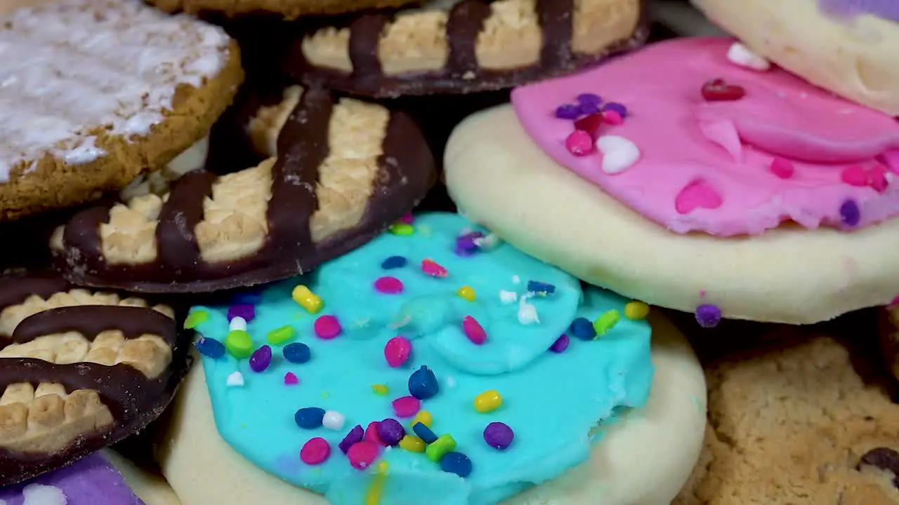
Prompt: How far is the cookie near [259, 205] from where the picture was taken? (Unit: millimeters)
Response: about 186 mm

Prompt: Judge whether point [504, 275] lies more than 90 mm away from the camera.
Response: yes

Prompt: What's the distance from my viewpoint to point [470, 200]? (Unit: millimeters)
Response: about 198 mm

Prompt: Point [791, 345] — depth? (Unit: millimeters)
Response: about 202 mm

